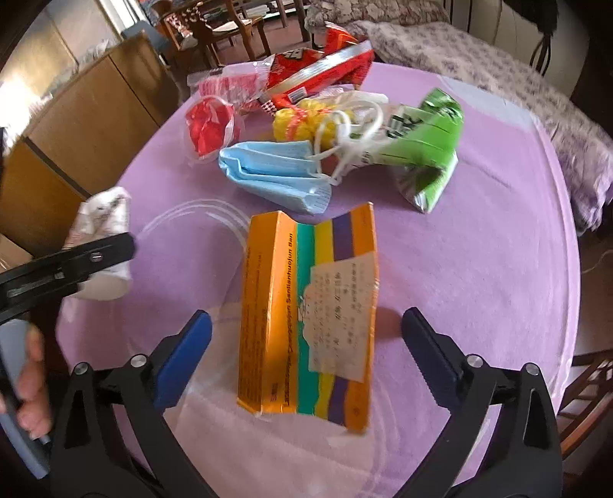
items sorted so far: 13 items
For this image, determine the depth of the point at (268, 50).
Approximately 114.5 centimeters.
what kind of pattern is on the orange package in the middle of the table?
it has vertical stripes in colors like teal, yellow and purple.
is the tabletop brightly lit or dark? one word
bright
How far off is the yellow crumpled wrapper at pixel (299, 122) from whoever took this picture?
It's about 13.2 centimeters away.
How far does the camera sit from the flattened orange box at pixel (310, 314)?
11.3 centimeters from the camera.
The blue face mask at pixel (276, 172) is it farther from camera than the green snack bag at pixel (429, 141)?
Yes
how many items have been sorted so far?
13 items
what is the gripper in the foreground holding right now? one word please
nothing
